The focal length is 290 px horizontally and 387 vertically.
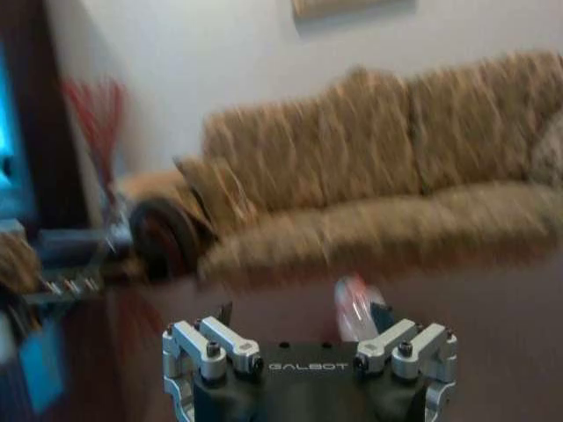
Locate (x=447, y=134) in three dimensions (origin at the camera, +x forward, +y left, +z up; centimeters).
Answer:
(150.3, -86.4, 31.9)

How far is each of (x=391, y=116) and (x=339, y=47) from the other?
0.534 metres

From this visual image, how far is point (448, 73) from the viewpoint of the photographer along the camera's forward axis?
5.032ft

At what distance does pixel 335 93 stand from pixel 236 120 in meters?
0.597

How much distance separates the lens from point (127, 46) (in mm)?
2024

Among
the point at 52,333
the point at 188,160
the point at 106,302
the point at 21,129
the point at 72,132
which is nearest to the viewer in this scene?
the point at 52,333

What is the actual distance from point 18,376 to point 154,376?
262mm

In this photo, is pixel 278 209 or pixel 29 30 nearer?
pixel 278 209

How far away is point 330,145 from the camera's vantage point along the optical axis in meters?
1.628

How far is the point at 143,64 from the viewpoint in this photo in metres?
2.021

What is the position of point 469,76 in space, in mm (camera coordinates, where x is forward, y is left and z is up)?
(1506, -984, 551)

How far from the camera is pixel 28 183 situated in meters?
1.818

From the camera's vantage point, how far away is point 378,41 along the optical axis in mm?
1807

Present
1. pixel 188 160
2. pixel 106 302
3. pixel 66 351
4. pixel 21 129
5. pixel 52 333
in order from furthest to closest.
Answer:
pixel 21 129, pixel 188 160, pixel 106 302, pixel 52 333, pixel 66 351

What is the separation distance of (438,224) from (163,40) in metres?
1.938

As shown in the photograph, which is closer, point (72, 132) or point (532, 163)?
point (532, 163)

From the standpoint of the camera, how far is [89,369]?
1.512 ft

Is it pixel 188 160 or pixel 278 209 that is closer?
pixel 188 160

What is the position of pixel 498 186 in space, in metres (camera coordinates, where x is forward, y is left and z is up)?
(1.383, -1.047, 0.101)

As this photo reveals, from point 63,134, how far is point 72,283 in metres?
1.137

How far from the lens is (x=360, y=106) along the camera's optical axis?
1.607 m

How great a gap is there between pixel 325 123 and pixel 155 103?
1243 millimetres

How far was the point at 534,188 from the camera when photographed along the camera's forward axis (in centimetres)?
127.9
